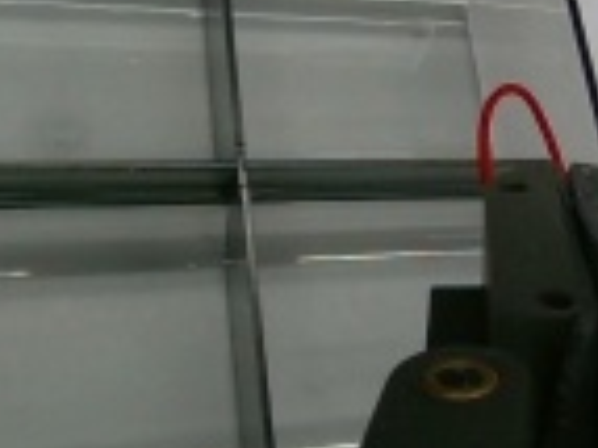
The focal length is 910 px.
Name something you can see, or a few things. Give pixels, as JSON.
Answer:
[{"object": "thin red wire", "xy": [516, 119]}]

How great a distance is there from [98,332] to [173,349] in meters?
0.013

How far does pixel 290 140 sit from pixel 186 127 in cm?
2.1

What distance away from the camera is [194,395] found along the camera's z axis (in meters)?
0.175

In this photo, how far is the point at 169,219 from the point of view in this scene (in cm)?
18.5

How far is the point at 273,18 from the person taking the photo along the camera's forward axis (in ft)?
0.682

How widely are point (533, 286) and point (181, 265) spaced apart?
106 millimetres

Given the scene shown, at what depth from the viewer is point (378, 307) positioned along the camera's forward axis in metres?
0.185

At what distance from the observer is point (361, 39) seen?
0.688ft

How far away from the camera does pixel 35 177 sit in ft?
0.578

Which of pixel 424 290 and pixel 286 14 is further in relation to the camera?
pixel 286 14

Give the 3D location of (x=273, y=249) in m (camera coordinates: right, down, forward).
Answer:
(-0.004, 0.005, 0.186)

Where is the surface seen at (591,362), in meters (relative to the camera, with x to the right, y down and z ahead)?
(0.027, 0.013, 0.082)

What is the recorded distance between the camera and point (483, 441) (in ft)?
0.217

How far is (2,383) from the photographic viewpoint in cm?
17.1

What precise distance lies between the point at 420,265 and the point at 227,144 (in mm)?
46
